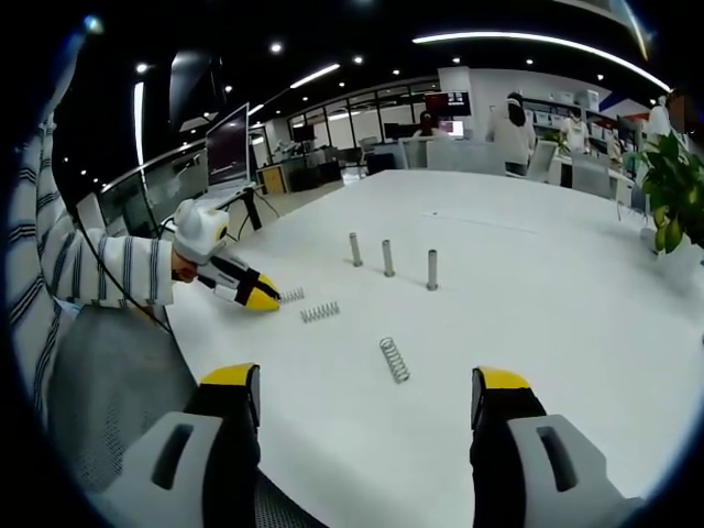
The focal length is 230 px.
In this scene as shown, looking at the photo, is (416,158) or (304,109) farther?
(304,109)

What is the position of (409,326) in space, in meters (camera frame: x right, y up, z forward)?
(0.058, -0.069, 0.269)

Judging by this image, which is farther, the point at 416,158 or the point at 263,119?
the point at 263,119

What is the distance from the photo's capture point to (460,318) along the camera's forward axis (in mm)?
263

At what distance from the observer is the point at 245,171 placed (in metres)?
0.546

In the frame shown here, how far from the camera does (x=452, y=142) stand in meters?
1.094

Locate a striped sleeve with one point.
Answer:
(99, 275)

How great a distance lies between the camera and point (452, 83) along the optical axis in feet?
12.946

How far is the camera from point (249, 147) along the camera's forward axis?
0.521 m

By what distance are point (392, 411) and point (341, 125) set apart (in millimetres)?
6426

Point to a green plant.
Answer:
(671, 204)

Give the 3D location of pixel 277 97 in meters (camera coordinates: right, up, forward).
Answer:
(-2.039, 4.164, 4.276)

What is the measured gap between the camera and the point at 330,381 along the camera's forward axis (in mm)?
220

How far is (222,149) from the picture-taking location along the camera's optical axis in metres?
0.586

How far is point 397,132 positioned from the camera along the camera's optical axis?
4.669 metres

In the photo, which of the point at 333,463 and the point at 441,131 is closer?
the point at 333,463

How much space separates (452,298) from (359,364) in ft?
0.501

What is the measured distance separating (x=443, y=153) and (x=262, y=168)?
466.0 cm

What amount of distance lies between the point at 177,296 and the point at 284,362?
38.1cm
